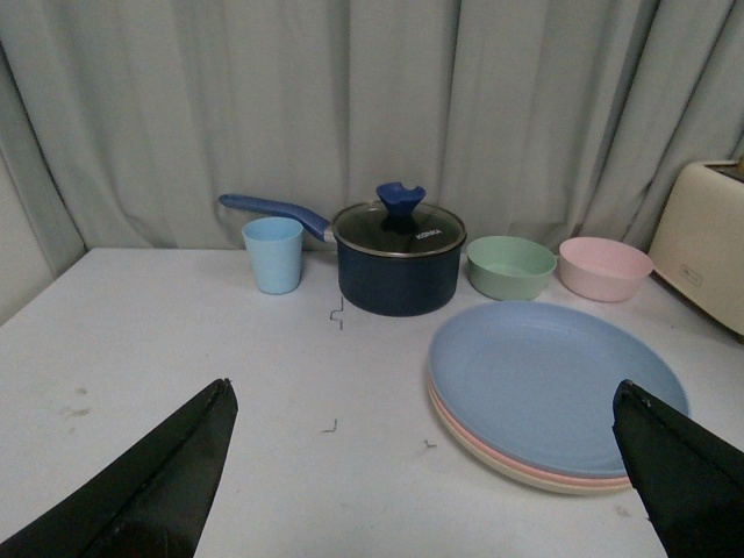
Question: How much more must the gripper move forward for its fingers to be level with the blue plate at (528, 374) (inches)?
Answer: About 11.3 in.

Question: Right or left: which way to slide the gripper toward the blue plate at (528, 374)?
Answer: Right.

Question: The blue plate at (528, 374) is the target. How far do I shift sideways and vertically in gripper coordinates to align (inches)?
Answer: 5.9 in right, 9.7 in down.

